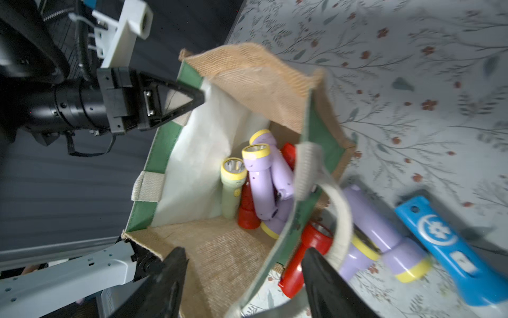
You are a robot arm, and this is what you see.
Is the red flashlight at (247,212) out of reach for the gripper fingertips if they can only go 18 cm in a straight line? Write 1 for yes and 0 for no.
1
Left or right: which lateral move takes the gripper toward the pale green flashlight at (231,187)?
left
